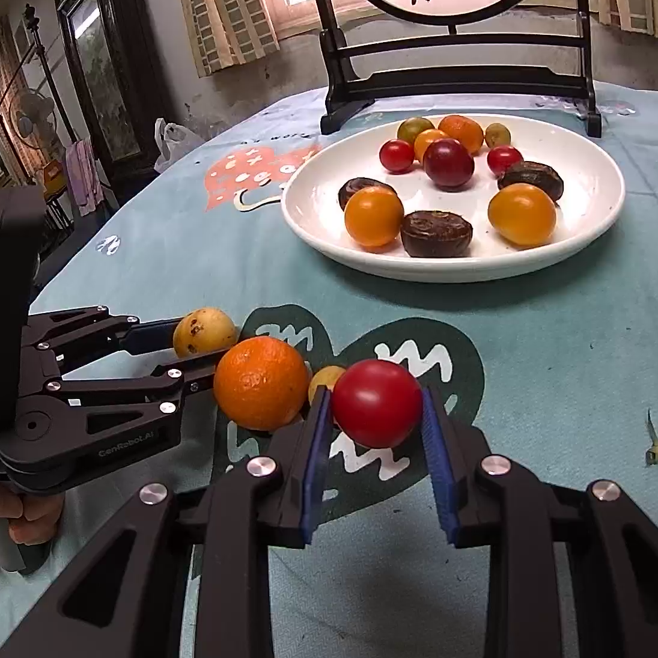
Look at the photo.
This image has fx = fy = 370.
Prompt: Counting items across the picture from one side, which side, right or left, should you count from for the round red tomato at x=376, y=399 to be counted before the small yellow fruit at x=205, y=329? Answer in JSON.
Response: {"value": "right"}

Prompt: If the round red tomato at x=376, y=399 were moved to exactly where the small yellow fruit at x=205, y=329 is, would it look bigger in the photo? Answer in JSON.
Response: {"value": "no"}

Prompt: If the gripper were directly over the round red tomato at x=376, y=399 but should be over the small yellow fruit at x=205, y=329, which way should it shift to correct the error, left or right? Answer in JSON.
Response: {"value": "left"}

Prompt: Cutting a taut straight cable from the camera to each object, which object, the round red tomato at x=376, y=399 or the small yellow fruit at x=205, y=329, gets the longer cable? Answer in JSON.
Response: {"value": "the small yellow fruit"}

